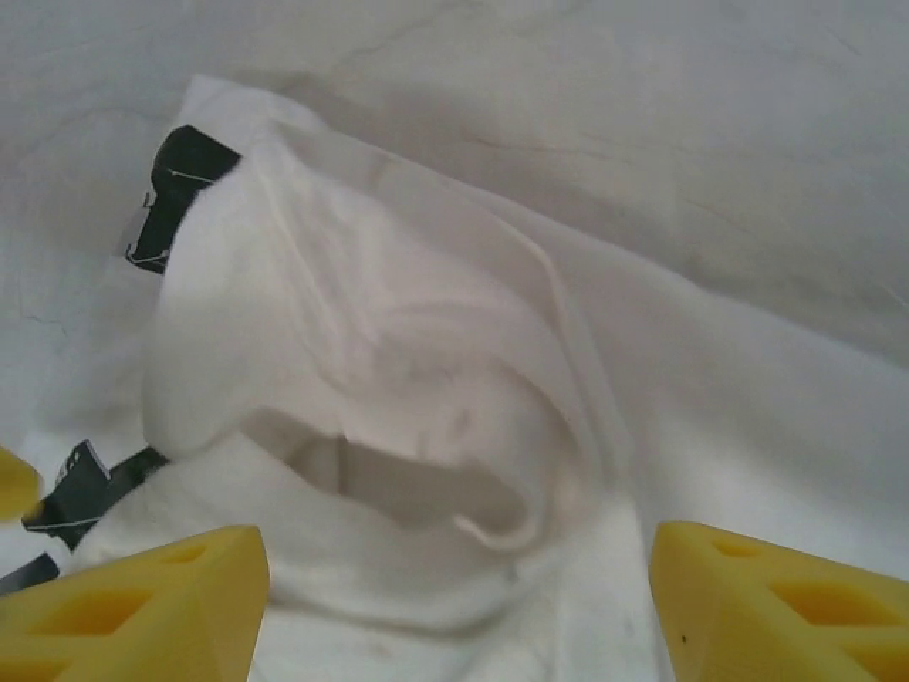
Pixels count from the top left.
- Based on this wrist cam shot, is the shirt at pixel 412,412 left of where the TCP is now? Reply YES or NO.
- YES
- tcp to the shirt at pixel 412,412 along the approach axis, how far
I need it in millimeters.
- 65 millimeters
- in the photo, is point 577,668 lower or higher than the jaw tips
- lower
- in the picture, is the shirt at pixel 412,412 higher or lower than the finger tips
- higher
